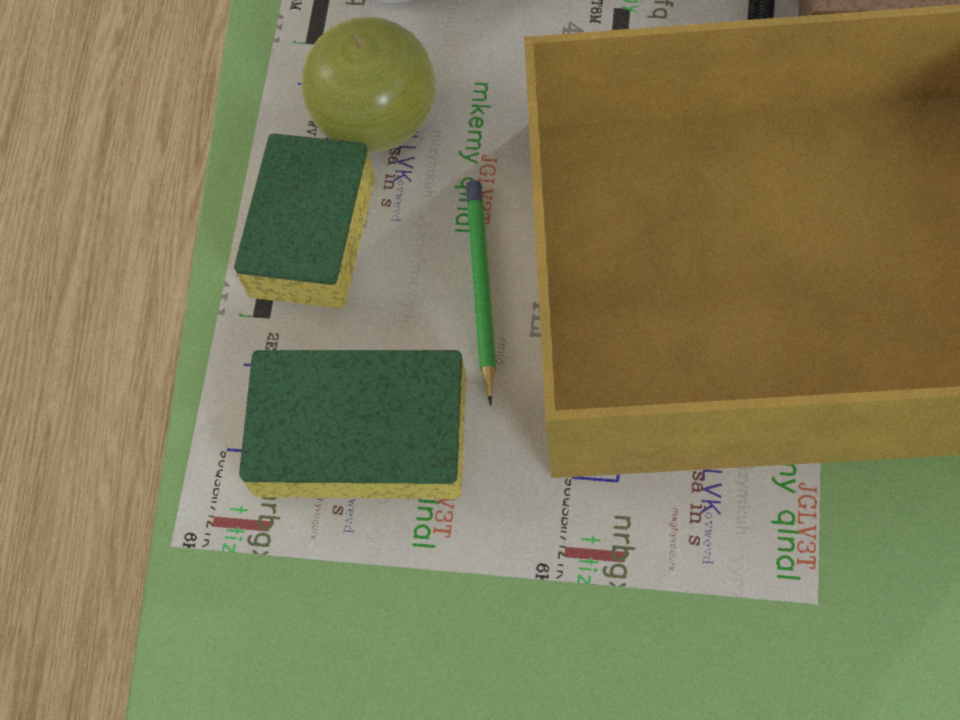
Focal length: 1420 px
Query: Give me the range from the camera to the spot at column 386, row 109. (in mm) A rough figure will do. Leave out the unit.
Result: 803
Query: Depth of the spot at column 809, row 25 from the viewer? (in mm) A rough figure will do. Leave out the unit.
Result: 771
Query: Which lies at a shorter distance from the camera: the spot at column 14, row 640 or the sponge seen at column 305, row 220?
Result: sponge seen at column 305, row 220
